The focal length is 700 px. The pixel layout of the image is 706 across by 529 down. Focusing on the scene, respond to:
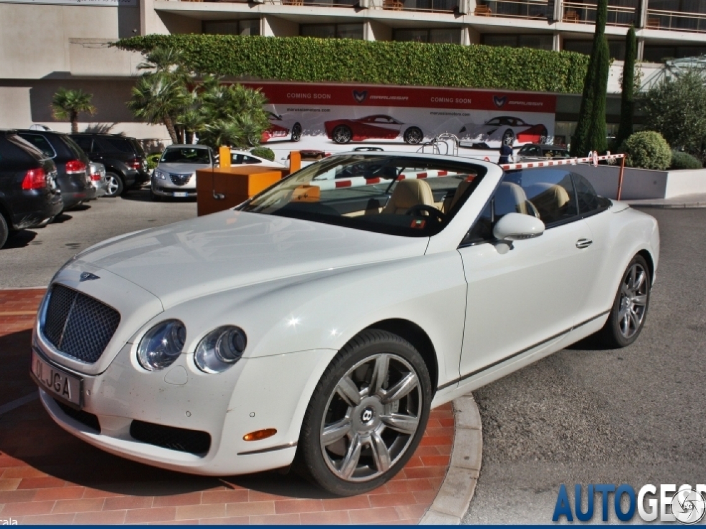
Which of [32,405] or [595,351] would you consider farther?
[595,351]

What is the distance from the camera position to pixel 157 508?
3.20 m

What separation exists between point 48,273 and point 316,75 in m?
26.5

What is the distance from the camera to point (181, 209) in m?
16.0

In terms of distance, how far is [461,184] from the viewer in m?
4.34

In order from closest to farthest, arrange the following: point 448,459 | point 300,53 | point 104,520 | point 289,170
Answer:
1. point 104,520
2. point 448,459
3. point 289,170
4. point 300,53

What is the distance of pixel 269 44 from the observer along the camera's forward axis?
3247cm

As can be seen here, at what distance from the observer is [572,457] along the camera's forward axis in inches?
151

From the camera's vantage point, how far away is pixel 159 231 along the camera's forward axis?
442cm

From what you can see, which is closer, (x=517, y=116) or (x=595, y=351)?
(x=595, y=351)

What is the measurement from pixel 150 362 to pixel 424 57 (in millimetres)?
32563

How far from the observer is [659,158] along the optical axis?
1975 centimetres

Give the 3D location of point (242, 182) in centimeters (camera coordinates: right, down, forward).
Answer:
(-120, -89, 761)

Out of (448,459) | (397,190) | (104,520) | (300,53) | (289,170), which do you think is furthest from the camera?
(300,53)

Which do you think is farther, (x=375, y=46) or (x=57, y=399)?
(x=375, y=46)

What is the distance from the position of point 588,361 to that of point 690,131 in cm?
1954

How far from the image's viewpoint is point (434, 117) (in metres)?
34.7

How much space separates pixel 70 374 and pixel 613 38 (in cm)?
4038

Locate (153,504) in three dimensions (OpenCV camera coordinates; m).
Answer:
(-0.92, 1.11, 3.23)

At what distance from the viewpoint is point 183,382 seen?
2.92 metres

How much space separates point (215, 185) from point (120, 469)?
4.85 m

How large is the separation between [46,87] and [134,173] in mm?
20203

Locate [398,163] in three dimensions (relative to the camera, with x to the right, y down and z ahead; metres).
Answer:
(0.31, -0.69, 4.75)
